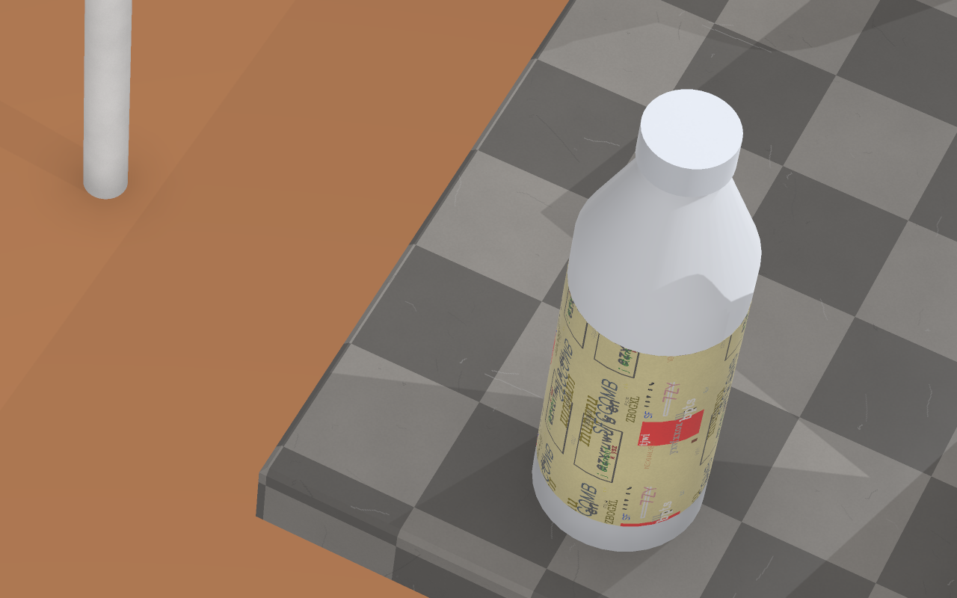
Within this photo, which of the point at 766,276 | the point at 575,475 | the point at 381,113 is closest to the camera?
the point at 575,475

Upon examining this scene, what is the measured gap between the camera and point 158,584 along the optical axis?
2.244 metres

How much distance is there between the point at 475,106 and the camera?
2.482m

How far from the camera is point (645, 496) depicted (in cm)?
121.9

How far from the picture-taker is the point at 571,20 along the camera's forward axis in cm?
137.9

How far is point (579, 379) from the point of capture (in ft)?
3.889

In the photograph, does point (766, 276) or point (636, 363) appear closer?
point (636, 363)

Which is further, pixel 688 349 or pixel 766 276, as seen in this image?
pixel 766 276

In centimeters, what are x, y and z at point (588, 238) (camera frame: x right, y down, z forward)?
(3.3, -1.8, 115.0)

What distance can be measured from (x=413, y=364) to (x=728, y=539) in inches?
4.79

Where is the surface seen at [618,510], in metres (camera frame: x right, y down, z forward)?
(0.045, 0.068, 1.226)

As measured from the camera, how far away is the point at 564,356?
1.189m

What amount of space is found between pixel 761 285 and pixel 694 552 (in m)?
0.114

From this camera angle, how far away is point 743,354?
1.296m

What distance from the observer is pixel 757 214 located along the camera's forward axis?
1.333m

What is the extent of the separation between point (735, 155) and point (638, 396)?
9.8cm

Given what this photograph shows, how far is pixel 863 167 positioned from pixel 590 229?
0.226 meters
